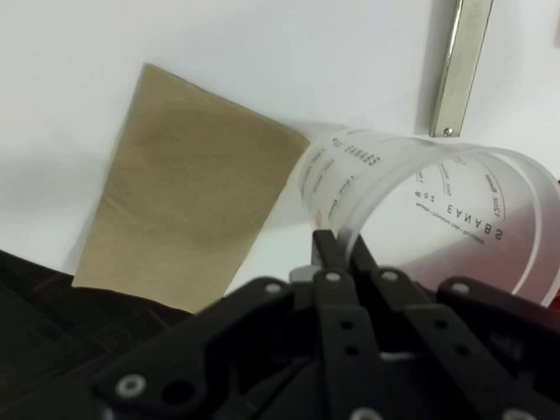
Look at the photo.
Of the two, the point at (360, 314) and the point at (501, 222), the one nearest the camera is the point at (360, 314).
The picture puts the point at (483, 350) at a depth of 3.6 inches.
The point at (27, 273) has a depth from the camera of 46.5 inches.
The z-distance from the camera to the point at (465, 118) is 10.6 inches.
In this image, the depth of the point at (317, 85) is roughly 9.9 inches.
